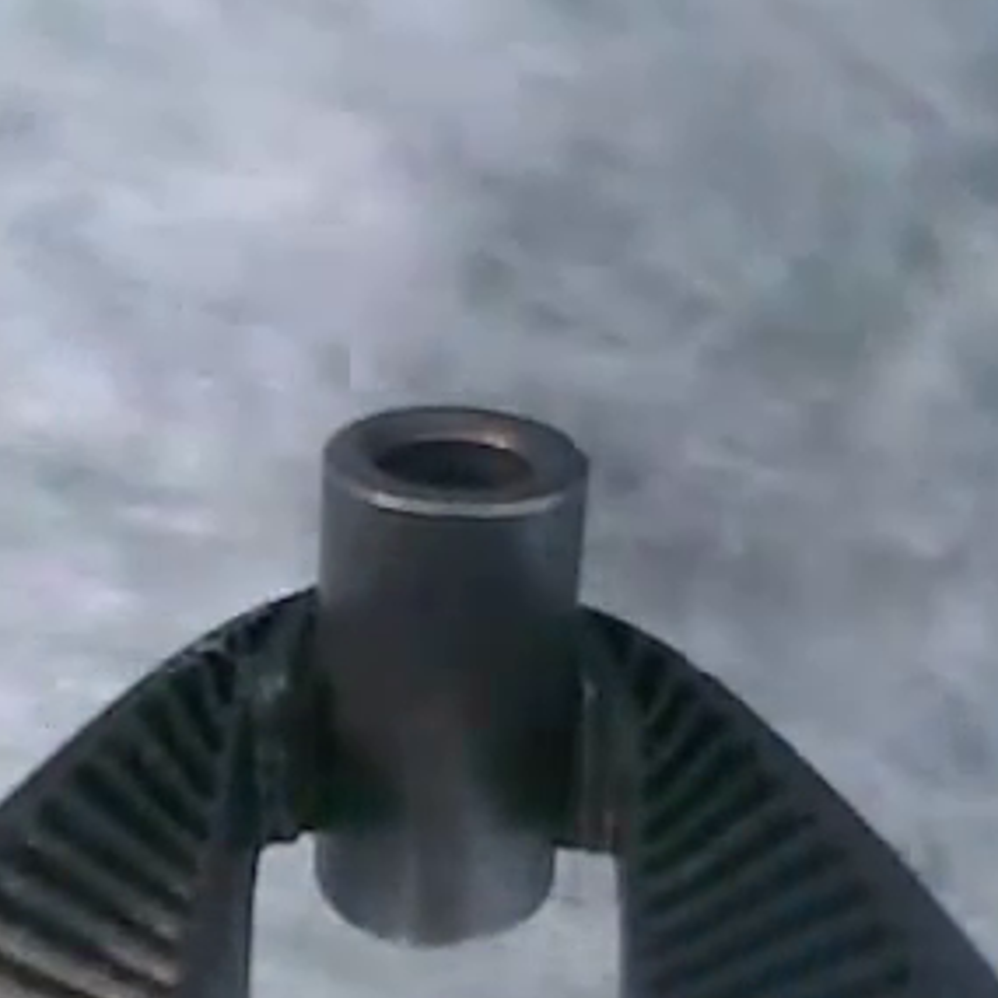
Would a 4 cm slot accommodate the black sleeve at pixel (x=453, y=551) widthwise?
yes
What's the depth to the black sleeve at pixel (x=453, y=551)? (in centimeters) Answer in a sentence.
From the viewpoint of this photo, the black sleeve at pixel (x=453, y=551) is 10.6 cm away.
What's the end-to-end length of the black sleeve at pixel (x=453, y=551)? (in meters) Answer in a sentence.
The estimated length of the black sleeve at pixel (x=453, y=551) is 0.039 m.
